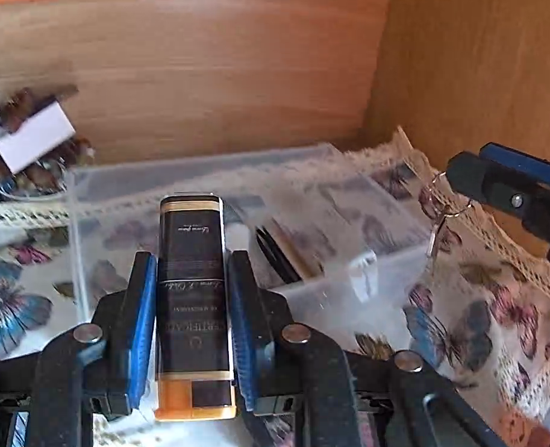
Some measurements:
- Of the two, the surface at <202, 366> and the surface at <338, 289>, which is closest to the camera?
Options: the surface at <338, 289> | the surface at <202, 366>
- the surface at <202, 366>
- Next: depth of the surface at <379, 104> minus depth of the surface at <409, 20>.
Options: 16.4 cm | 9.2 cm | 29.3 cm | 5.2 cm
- 9.2 cm
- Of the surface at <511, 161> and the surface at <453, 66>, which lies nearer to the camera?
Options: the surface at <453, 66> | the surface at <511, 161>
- the surface at <511, 161>
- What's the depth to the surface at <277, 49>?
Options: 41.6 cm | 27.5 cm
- 41.6 cm
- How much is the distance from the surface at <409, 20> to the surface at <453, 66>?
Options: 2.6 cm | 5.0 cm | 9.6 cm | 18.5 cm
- 9.6 cm
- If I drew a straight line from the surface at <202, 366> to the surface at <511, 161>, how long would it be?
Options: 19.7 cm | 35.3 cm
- 19.7 cm
